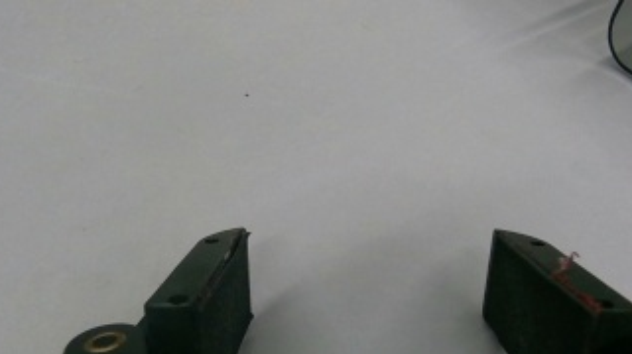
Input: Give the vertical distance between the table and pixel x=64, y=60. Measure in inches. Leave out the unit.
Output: 0.0
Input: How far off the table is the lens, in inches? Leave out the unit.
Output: 4.1
